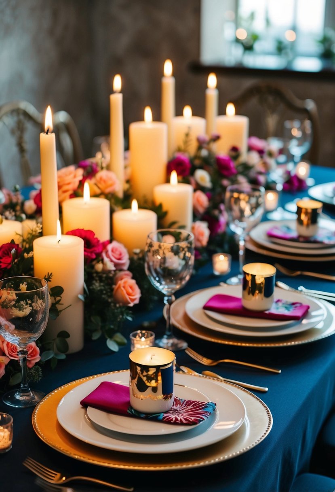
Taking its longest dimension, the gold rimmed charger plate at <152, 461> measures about 0.32 m.
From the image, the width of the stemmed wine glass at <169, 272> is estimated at 0.08 m.
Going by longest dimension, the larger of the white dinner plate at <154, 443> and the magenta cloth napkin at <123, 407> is the white dinner plate.
